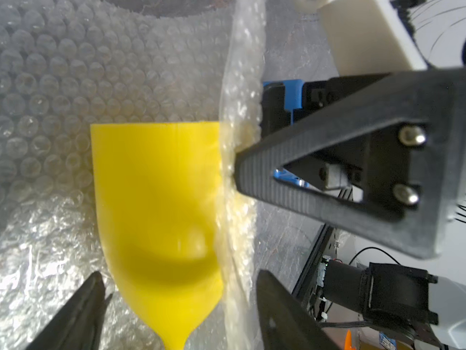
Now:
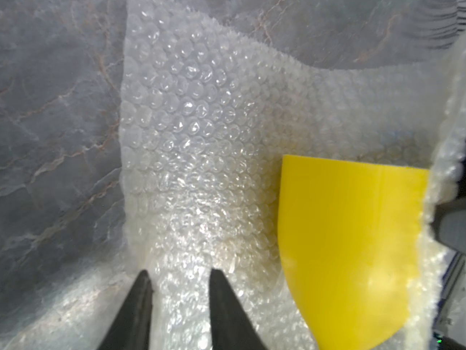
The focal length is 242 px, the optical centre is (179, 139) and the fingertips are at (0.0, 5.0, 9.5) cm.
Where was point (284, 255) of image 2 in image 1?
[104, 242]
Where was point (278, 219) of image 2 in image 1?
[96, 203]
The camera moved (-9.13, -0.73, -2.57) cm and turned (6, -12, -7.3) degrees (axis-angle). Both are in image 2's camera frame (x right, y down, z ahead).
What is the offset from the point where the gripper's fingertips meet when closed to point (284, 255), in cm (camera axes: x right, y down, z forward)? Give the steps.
Same point in image 1: (104, 242)
Lens distortion: small
With the camera's turn undone = (104, 242) rotated by (-6, 12, 7.3) degrees = (141, 260)
Disparity in x = 141 − 284 = -143 px
Pixels from centre = 141 − 179 = -38 px
Depth = (focal length × move right − pixels from centre × move ahead) / disparity = (242 × (-9.13) − (-38) × (-2.57)) / (-143) = (-2209.46 − 97.66) / (-143) = -2307.12 / (-143) = 16.1 cm
Right of the camera ≈ 7.0 cm
Down from the camera ≈ 7.3 cm
Offset = (right, down, depth) − fingertips = (7.0, 7.3, 16.1) − (0.0, 5.0, 9.5) = (7.0, 2.3, 6.6) cm
Would the fingertips close on that exact spot? no
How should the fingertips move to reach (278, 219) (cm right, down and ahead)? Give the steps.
Same point in image 1: (96, 203)
Lens distortion: small
With the camera's turn undone = (96, 203) rotated by (-6, 12, 7.3) degrees = (139, 219)
Disparity in x = 139 − 278 = -139 px
Pixels from centre = 139 − 179 = -40 px
Depth = (focal length × move right − pixels from centre × move ahead) / disparity = (242 × (-9.13) − (-40) × (-2.57)) / (-139) = (-2209.46 − 102.8) / (-139) = -2312.26 / (-139) = 16.6 cm
Right of the camera ≈ 6.8 cm
Down from the camera ≈ 5.1 cm
Offset = (right, down, depth) − fingertips = (6.8, 5.1, 16.6) − (0.0, 5.0, 9.5) = (6.8, 0.1, 7.1) cm
Would the fingertips close on that exact spot? no
